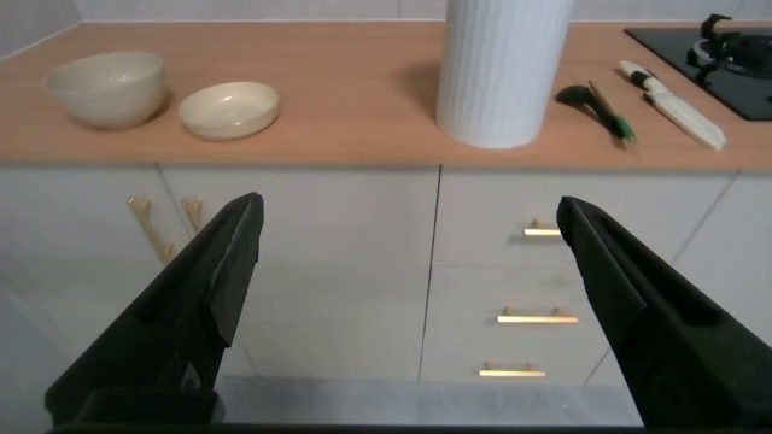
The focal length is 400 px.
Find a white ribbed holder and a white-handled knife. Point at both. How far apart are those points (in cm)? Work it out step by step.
White ribbed holder: pixel (503, 66), depth ≈ 41.4 cm
White-handled knife: pixel (673, 103), depth ≈ 55.7 cm
Offset in the image plane ≈ 28.6 cm
Depth offset = 55.7 − 41.4 = 14.3 cm
Total distance = √(offset in the image plane² + depth offset²) = √(28.6² + 14.3²) = 32.0 cm
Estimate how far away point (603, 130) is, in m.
0.520
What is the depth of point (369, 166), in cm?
50.6
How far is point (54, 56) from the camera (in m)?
0.746
